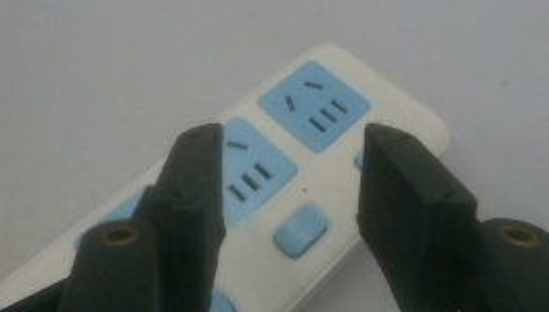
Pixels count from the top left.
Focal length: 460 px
What's the distance between the spot at (480, 176) and the spot at (401, 101)?
1: 5.4 cm 2: 3.7 cm 3: 2.5 cm
Answer: 1
Checking: how far is the spot at (401, 101) from my camera right now?
1: 39.3 cm 2: 12.7 cm 3: 27.0 cm 4: 18.5 cm
Answer: 4
What is the depth value of the spot at (459, 101)?
1: 79.4 cm 2: 22.4 cm 3: 34.1 cm 4: 52.0 cm
Answer: 2
Which has the larger depth value, the spot at (292, 38) or the spot at (480, 176)?
1: the spot at (480, 176) 2: the spot at (292, 38)
Answer: 2
At what distance from the camera does the spot at (424, 279) appear?
1: 2.4 cm 2: 7.7 cm 3: 4.3 cm
Answer: 2
